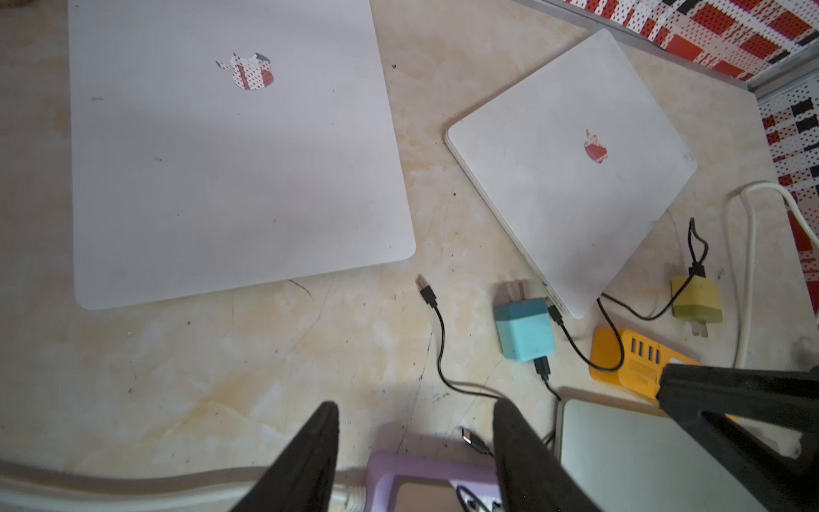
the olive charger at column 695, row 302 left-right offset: Right 0.306 m.
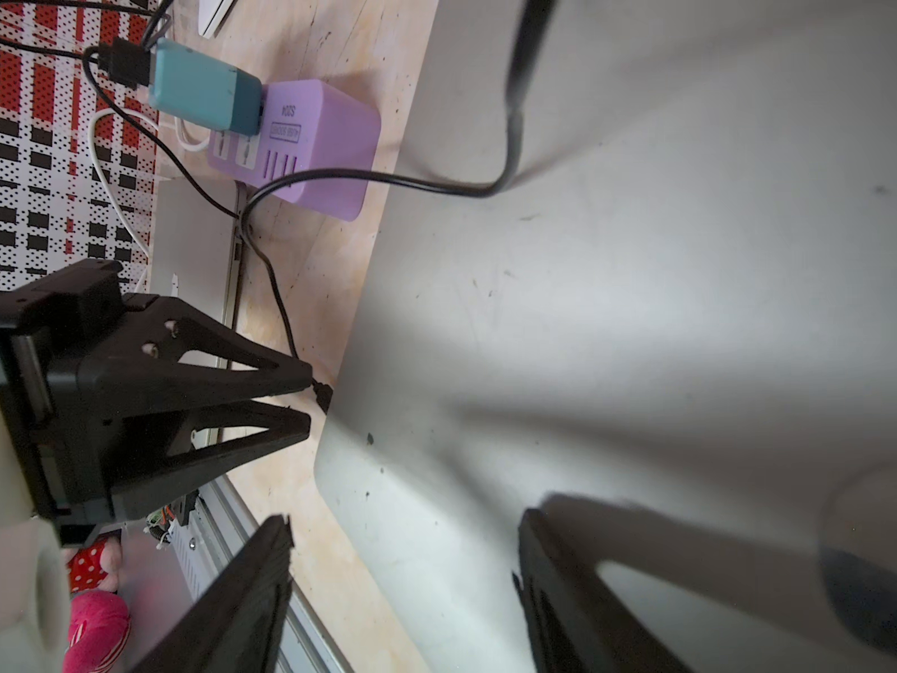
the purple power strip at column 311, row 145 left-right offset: Left 0.038 m.
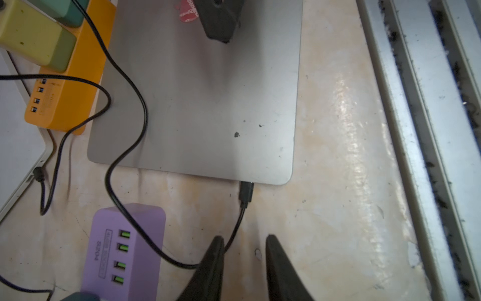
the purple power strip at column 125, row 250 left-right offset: Left 0.093 m.
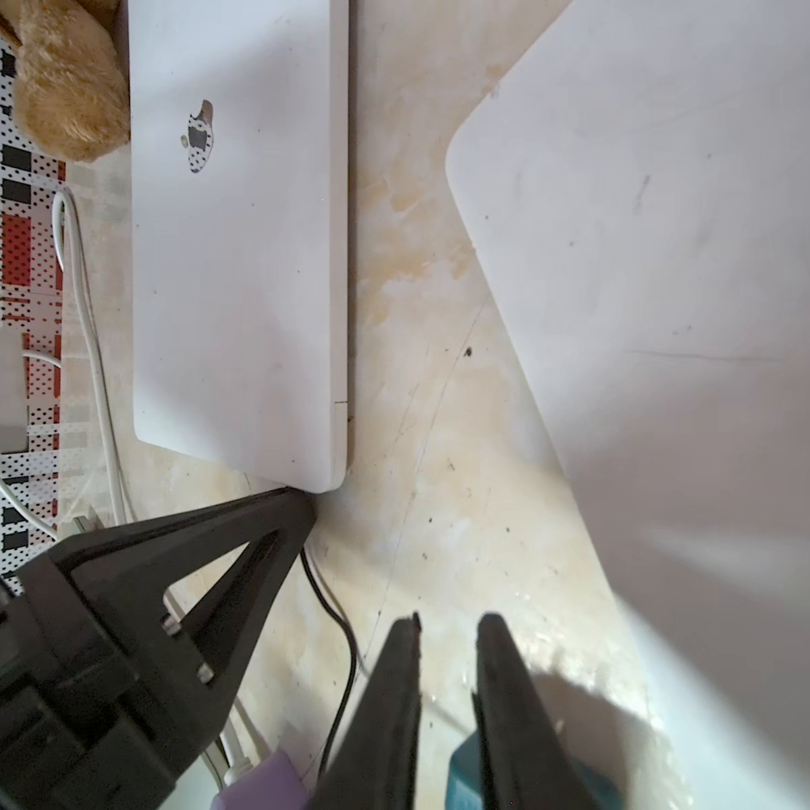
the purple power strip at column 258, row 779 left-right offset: Left 0.085 m.
